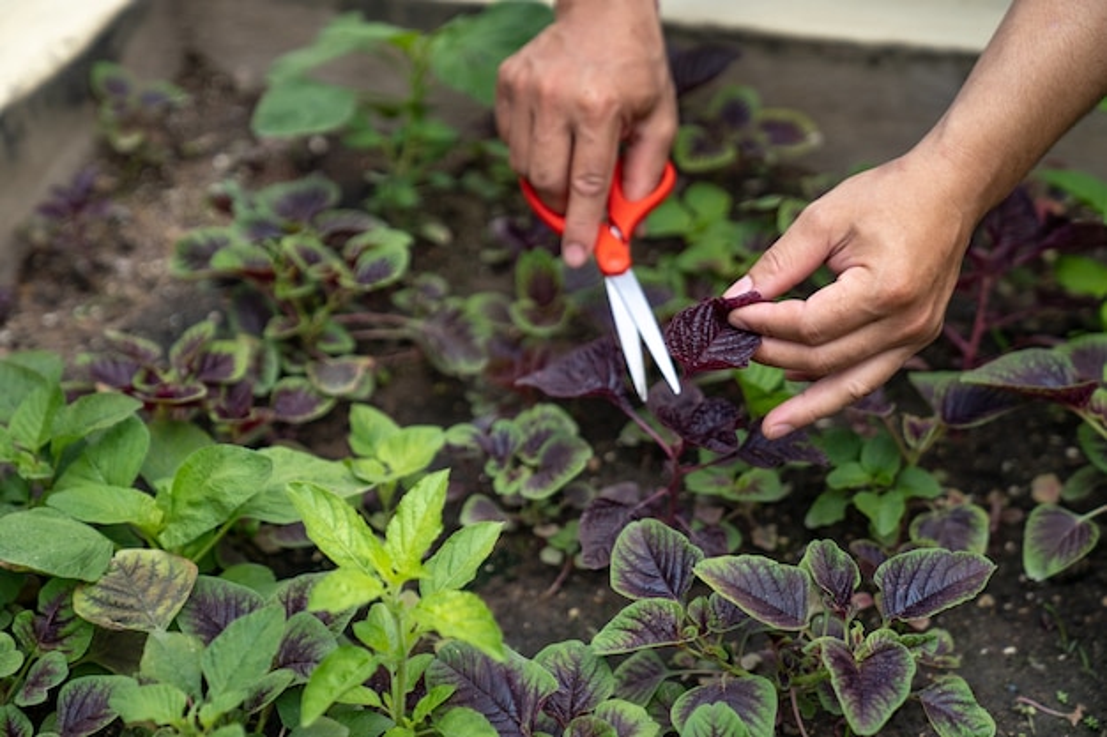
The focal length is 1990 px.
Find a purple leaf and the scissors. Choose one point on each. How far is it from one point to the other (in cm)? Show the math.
Purple leaf: pixel (1035, 377), depth ≈ 117.1 cm
Scissors: pixel (623, 274), depth ≈ 120.4 cm
Gap across the image ≈ 24.9 cm
Depth gap = 120.4 - 117.1 = 3.3 cm
Straight-line distance = √(gap across the image² + depth gap²) = √(24.9² + 3.3²) = 25.1 cm
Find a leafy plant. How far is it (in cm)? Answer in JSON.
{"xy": [672, 421], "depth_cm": 114.4}
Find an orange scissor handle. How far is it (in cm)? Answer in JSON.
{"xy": [614, 218], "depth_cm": 123.4}
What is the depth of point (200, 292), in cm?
142.6
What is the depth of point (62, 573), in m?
1.054
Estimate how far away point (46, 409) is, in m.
1.145
